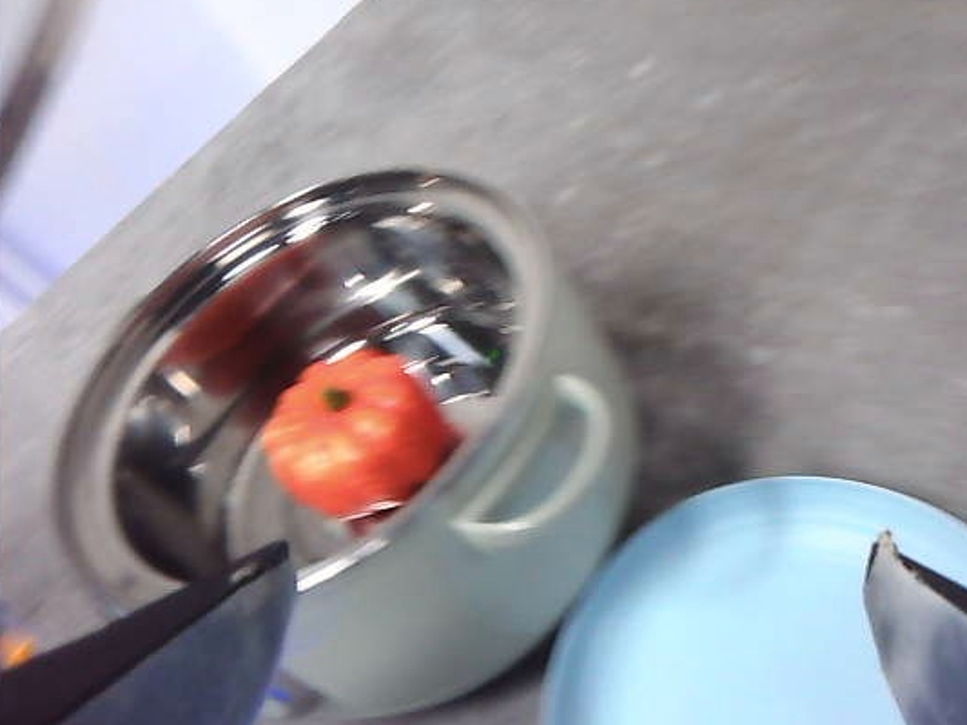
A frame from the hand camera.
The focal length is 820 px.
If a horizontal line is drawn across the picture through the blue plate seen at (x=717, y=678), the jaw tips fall above it.
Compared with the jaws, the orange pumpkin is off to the left.
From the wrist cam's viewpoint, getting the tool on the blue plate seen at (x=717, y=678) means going down.
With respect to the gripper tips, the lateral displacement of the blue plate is 5.6 cm to the right.
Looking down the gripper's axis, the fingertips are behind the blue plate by 16.4 cm.
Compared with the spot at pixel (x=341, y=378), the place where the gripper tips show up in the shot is lower.
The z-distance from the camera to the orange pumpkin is 35.6 cm.
